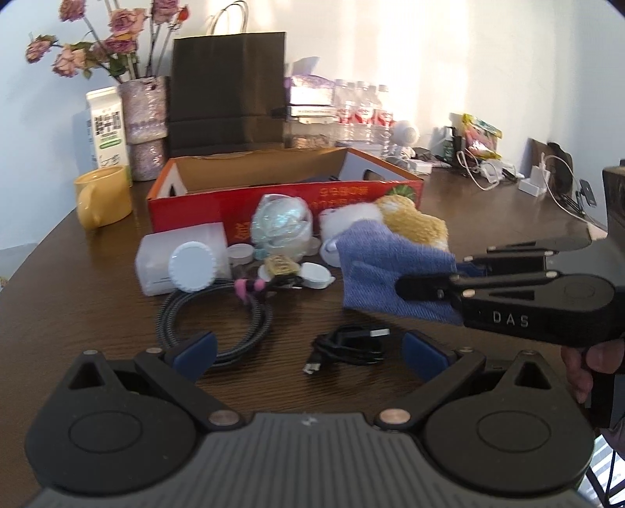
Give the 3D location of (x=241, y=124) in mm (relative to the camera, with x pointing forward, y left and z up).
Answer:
(579, 151, 298)

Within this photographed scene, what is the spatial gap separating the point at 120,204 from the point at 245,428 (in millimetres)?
449

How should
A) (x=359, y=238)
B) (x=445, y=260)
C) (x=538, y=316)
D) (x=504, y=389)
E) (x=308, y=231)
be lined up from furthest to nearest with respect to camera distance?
(x=308, y=231), (x=359, y=238), (x=445, y=260), (x=538, y=316), (x=504, y=389)

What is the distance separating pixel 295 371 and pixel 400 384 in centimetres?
7.1

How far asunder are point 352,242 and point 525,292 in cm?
13.3

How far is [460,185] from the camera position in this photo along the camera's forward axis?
0.636m

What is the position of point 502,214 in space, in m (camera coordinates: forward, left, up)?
(0.485, -0.385, 0.092)

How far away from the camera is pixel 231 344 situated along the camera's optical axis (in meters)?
0.200

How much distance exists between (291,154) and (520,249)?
16.44 inches

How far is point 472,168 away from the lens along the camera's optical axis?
76.9 centimetres

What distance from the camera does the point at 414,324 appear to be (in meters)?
0.225

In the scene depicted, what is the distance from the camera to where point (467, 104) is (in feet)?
2.595

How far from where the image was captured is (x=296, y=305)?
0.791 ft

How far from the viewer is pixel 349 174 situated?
1.708ft

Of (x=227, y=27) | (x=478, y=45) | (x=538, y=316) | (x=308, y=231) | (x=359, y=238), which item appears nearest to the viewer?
(x=538, y=316)

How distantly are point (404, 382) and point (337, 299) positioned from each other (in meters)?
0.096

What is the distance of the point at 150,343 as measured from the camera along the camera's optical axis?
0.195m

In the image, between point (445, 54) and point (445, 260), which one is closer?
point (445, 260)

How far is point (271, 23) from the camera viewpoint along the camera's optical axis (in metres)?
0.551

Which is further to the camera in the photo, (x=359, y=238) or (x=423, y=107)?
(x=423, y=107)

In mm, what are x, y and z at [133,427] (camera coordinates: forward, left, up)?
(48, 39, -37)

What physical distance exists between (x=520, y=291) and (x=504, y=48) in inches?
46.31
